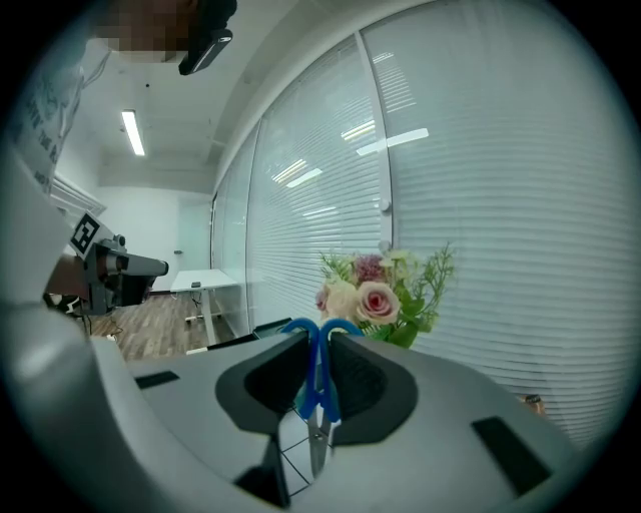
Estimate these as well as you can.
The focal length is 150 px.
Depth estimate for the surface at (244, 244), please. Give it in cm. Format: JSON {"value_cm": 117.1}
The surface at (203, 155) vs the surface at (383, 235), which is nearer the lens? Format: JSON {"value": "surface at (383, 235)"}
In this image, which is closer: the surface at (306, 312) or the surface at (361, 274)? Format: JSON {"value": "surface at (361, 274)"}
